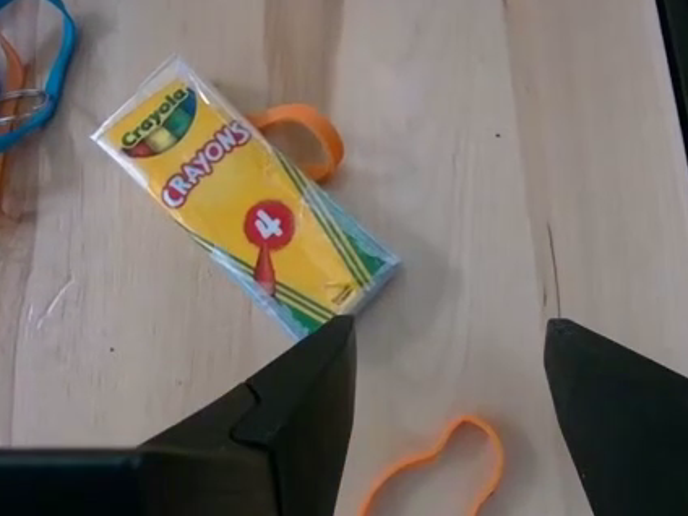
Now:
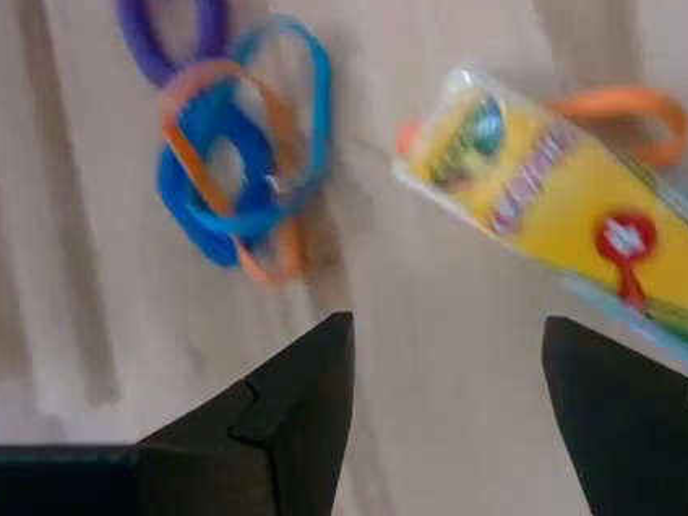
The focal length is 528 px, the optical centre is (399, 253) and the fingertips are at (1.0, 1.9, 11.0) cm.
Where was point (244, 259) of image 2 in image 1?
out of view
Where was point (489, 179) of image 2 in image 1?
[171, 156]
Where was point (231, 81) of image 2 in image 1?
out of view
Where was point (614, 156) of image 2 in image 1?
[276, 157]
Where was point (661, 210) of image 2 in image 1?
[302, 207]
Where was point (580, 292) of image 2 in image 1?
[224, 269]
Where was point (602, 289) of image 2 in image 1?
[241, 269]
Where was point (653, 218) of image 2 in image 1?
[295, 213]
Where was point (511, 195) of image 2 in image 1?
[186, 173]
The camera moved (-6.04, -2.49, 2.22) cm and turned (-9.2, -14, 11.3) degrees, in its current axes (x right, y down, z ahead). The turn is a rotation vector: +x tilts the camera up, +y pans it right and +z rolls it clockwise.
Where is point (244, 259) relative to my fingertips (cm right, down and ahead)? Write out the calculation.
Match in image 1: out of view, so can't triangulate
Depth by eye ~ 17.0 cm
Right of the camera = (x - centre x) * depth / focal length = (244 - 399) * 17.0 / 528 = -5.0 cm
Down from the camera = (y - centre y) * depth / focal length = (259 - 253) * 17.0 / 528 = 0.2 cm
Offset = (right, down, depth) - fingertips = (-5.0, 0.2, 17.0) - (1.0, 1.9, 11.0) = (-6.0, -1.7, 6.0) cm
Between the fingers? no
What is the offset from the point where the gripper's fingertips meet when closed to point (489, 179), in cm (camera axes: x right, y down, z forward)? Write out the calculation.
Match in image 1: (171, 156)
Lens distortion: small
Without the rotation = (171, 156) rotated by (9.2, 14, -11.3) degrees = (285, 109)
Shift in x = 285 - 489 = -204 px
Pixels from centre = 285 - 399 = -114 px
Depth = (focal length * move right - pixels from centre * move ahead) / shift = (528 * (-6.04) - (-114) * 2.22) / (-204) = (-3189.12 - (-253.08)) / (-204) = -2936.04 / (-204) = 14.4 cm
Right of the camera = (x - centre x) * depth / focal length = (489 - 399) * 14.4 / 528 = 2.5 cm
Down from the camera = (y - centre y) * depth / focal length = (179 - 253) * 14.4 / 528 = -2.0 cm
Offset = (right, down, depth) - fingertips = (2.5, -2.0, 14.4) - (1.0, 1.9, 11.0) = (1.5, -3.9, 3.4) cm
Between the fingers? no
